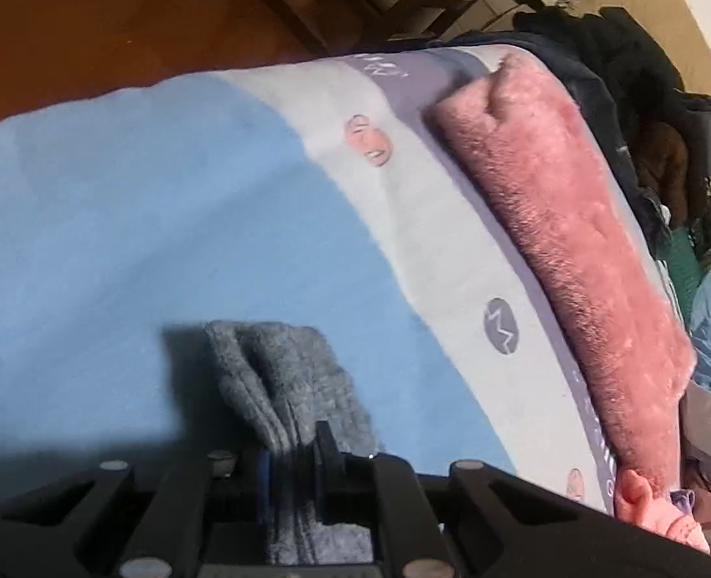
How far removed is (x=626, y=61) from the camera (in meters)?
0.875

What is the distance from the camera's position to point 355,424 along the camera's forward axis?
0.507 ft

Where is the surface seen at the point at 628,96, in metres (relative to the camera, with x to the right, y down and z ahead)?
(0.628, -0.431, 0.885)

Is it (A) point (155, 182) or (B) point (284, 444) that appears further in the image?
(A) point (155, 182)

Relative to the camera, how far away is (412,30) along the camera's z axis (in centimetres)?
124.0

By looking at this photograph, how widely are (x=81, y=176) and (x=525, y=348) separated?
0.927 feet

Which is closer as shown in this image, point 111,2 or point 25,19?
point 25,19

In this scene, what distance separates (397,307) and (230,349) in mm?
115

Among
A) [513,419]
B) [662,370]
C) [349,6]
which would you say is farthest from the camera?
[349,6]

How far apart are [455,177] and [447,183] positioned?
15mm

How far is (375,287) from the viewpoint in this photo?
0.233 meters

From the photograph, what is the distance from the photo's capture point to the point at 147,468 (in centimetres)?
13.3

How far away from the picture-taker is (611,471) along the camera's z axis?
15.11 inches

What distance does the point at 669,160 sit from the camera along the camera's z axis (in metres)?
0.875

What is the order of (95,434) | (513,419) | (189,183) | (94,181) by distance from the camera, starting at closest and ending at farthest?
(95,434)
(94,181)
(189,183)
(513,419)

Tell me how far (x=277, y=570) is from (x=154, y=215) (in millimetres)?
146

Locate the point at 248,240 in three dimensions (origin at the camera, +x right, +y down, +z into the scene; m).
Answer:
(-0.044, -0.020, 0.193)

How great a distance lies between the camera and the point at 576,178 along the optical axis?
1.264 feet

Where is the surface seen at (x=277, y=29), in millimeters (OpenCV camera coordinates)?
(-196, -716, 1161)

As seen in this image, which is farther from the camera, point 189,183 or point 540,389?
point 540,389

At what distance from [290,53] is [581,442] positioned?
3.757 ft

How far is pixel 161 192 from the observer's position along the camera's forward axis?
0.174 meters

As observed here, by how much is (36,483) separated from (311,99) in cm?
24.0
